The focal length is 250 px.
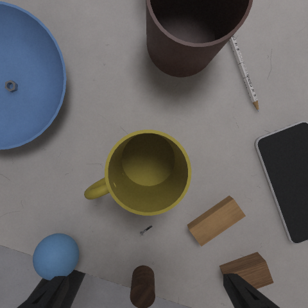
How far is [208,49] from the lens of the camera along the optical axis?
219mm

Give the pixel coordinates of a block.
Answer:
(215, 220)

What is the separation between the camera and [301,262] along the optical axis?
0.350 meters

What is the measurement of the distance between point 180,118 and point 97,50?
0.140 m

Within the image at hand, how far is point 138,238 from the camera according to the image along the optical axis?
0.341 m

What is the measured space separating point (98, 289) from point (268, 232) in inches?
37.85

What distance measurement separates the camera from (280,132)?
0.325 m

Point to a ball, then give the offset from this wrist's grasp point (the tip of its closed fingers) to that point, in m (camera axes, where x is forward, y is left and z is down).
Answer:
(56, 256), offset (0.185, 0.112, 0.068)

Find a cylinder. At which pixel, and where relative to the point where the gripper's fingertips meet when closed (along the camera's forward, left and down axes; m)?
(142, 287), offset (0.198, 0.011, 0.110)

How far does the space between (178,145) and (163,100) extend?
0.127 metres

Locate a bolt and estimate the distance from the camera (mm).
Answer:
[145, 229], 336 mm

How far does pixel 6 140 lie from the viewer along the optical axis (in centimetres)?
30.1

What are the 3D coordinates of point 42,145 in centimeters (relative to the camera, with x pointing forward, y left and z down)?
(32.7, 15.0, -1.2)

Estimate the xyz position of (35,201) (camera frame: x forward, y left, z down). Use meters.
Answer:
(0.334, 0.163, 0.065)

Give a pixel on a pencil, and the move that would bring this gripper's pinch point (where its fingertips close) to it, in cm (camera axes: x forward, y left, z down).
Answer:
[244, 72], offset (21.5, -11.8, -15.8)

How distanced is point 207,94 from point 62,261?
0.905ft

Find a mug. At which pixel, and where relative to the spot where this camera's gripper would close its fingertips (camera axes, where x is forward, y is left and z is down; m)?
[145,173], offset (0.227, 0.009, -0.027)

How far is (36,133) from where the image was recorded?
29.0cm

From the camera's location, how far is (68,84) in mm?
321

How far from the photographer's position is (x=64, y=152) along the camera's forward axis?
32.9cm
